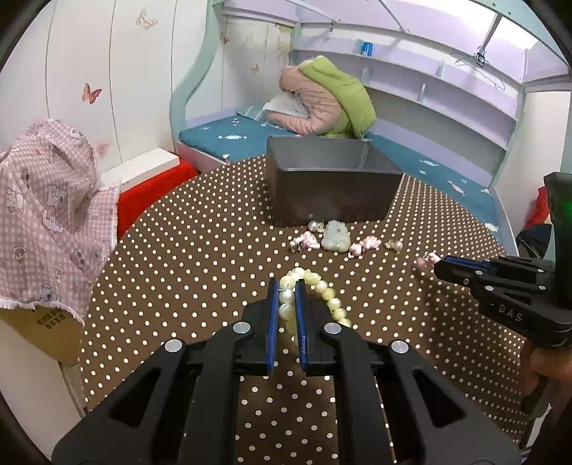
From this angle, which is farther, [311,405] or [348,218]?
[348,218]

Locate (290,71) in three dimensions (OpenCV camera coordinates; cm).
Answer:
(2.8, -104.8, 117.0)

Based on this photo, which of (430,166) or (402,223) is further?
(430,166)

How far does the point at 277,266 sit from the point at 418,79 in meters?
1.68

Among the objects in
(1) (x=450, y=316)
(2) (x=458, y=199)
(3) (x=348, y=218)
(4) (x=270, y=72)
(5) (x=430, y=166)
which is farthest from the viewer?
(4) (x=270, y=72)

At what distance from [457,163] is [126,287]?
184.9 cm

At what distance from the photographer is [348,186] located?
21.2 cm

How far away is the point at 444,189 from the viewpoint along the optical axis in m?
0.97

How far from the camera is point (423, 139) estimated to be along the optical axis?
51.61 inches

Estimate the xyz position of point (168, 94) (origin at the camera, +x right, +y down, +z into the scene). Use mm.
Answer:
(-725, -841, 1022)

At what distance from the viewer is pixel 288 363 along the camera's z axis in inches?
5.14

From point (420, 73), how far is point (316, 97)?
0.82 m

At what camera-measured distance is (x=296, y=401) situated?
11.0cm

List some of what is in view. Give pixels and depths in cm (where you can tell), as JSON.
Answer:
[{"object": "pale green bead bracelet", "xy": [324, 292]}, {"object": "brown polka-dot table", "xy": [200, 250], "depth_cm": 20.1}, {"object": "jade pendant", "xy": [334, 234], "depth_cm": 22.1}, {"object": "dark grey open box", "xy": [329, 186], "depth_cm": 20.8}, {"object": "pink checked cloth", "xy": [47, 211]}]

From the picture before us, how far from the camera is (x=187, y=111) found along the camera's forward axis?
3.903ft

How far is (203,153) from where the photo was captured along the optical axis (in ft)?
3.53

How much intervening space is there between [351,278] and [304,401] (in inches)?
4.49

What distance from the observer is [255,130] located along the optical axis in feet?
4.21
